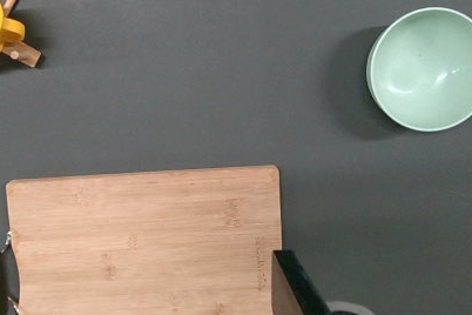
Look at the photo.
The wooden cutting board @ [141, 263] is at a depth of five hundred fifty-five millimetres.
